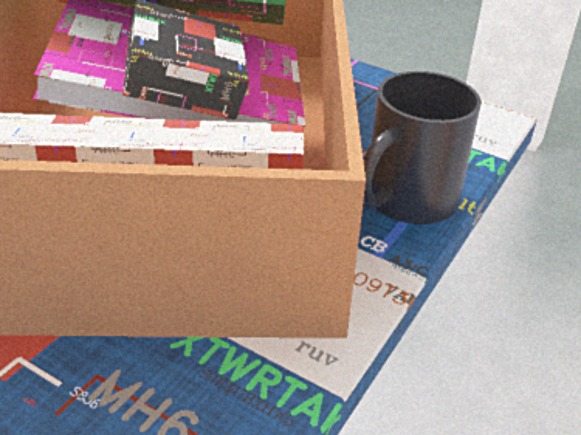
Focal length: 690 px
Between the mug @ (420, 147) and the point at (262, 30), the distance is 11.4 in.
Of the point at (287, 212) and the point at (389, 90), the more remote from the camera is the point at (389, 90).
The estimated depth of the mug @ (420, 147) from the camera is 18.4 in.
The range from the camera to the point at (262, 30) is 27.2 in.
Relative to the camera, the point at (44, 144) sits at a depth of 15.1 in.
